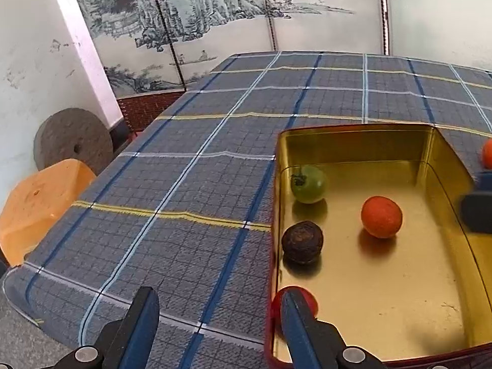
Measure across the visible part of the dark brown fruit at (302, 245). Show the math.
Actual size ≈ 3.5 cm
Edge pixels: (302, 221), (302, 265)
Size in the image = 265 - 221 = 44 px
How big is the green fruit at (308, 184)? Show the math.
Actual size ≈ 3.6 cm
Edge pixels: (308, 165), (308, 204)
Size in the image = 204 - 165 = 39 px
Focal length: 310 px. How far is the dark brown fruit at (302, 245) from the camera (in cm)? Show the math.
Depth = focal length × actual size / size in the image = 310 × 3.5 / 44 = 24.7 cm
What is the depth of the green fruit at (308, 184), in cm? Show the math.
Depth = focal length × actual size / size in the image = 310 × 3.6 / 39 = 28.6 cm
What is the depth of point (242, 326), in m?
0.217
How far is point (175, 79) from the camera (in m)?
1.452
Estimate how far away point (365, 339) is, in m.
0.184
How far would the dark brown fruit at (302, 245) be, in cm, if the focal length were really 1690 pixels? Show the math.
Depth = focal length × actual size / size in the image = 1690 × 3.5 / 44 = 134.4 cm
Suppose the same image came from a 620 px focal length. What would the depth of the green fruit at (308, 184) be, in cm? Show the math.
Depth = focal length × actual size / size in the image = 620 × 3.6 / 39 = 57.2 cm
